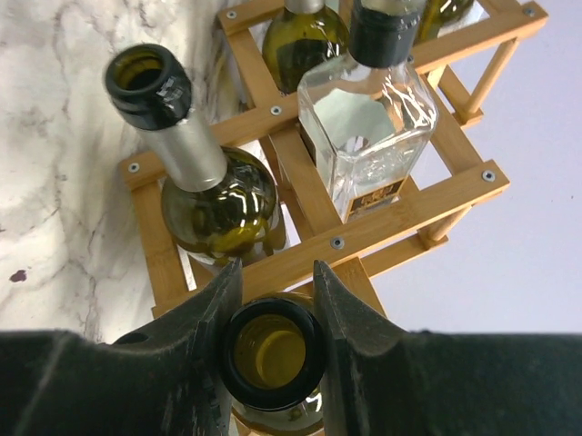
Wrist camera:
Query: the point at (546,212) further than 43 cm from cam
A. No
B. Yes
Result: B.
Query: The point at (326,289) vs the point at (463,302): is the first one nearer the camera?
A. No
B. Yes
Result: B.
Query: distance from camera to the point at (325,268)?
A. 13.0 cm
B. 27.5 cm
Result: A.
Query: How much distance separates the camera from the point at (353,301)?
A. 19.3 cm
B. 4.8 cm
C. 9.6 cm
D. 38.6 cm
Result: C.
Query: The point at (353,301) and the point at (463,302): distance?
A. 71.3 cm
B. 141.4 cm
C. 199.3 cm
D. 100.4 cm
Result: A.
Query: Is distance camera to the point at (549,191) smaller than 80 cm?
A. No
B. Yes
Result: B.
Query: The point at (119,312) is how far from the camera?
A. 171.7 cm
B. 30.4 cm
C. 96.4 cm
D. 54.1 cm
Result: B.
